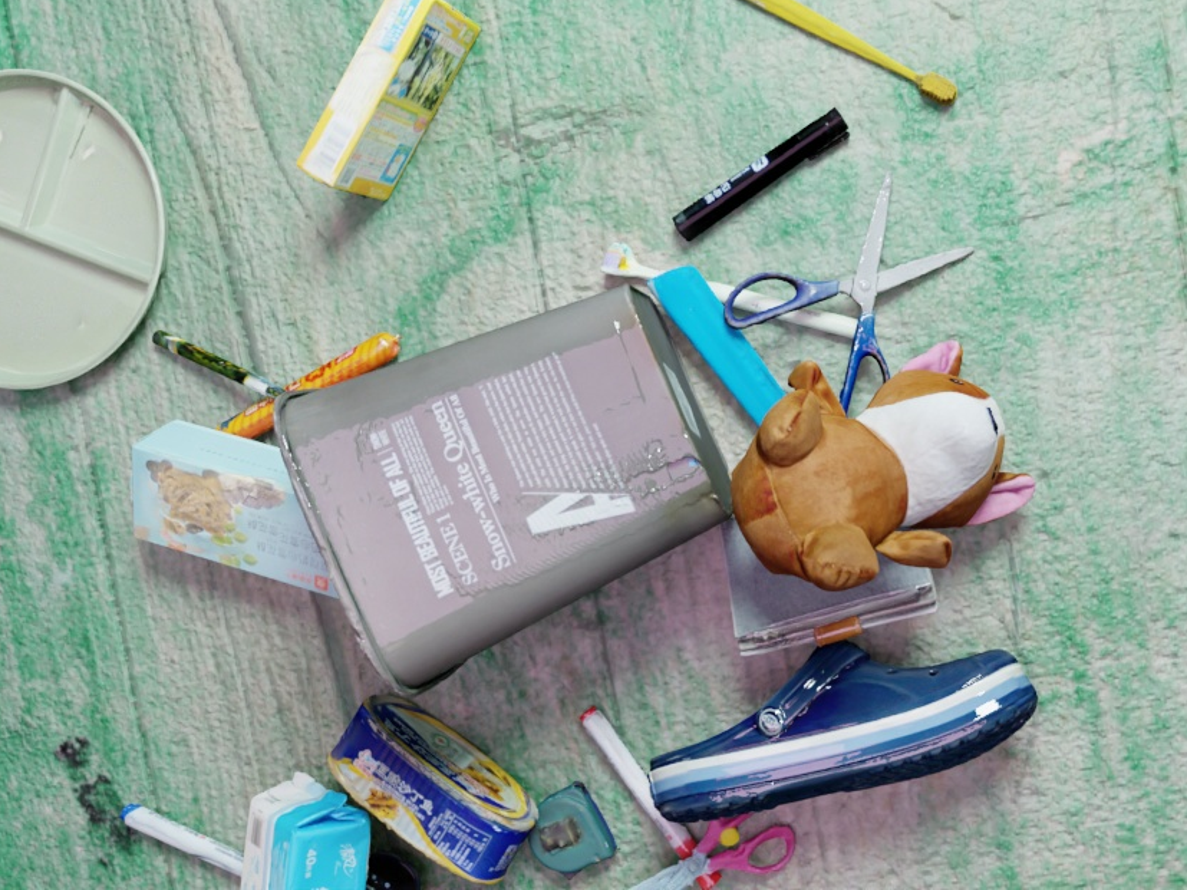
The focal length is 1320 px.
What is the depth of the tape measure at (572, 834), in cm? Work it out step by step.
Edges: (547, 796), (585, 868)
True size across the line of sight ≈ 5.6 cm
Size in the image = √((585 - 547)² + (868 - 796)²) = 81 px
Distance = focal length · true size / size in the image = 1320 · 5.6 / 81 = 91.3 cm
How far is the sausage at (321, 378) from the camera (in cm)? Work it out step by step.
Edges: (232, 434), (399, 338)
True size across the line of sight ≈ 13.5 cm
Size in the image = √((399 - 232)² + (434 - 338)²) = 193 px
Distance = focal length · true size / size in the image = 1320 · 13.5 / 193 = 92.3 cm
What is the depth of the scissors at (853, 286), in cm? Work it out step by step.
Edges: (888, 176), (756, 324)
True size across the line of sight ≈ 12.8 cm
Size in the image = √((888 - 756)² + (324 - 176)²) = 198 px
Distance = focal length · true size / size in the image = 1320 · 12.8 / 198 = 85.3 cm
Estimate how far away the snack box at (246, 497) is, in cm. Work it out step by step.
Edges: (133, 446), (336, 596)
True size across the line of sight ≈ 17.4 cm
Size in the image = √((336 - 133)² + (596 - 446)²) = 252 px
Distance = focal length · true size / size in the image = 1320 · 17.4 / 252 = 91.1 cm
